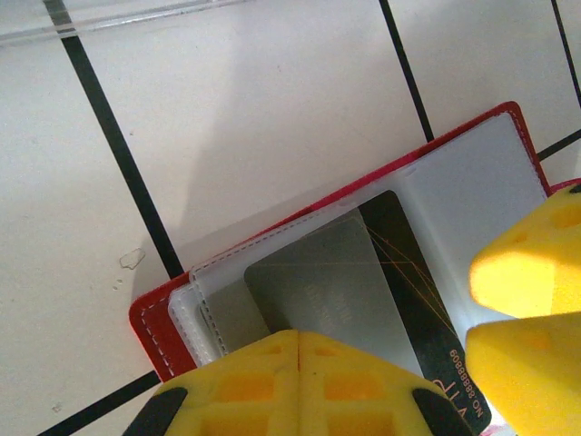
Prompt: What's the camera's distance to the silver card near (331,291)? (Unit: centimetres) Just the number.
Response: 9.9

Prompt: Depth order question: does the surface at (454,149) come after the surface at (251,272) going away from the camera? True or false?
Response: True

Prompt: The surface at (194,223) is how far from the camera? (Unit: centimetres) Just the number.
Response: 9.6

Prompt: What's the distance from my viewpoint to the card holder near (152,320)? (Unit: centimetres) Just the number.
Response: 8.8

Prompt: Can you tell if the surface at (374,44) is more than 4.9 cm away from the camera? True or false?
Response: True

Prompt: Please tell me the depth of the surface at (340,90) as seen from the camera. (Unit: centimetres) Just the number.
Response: 11.6

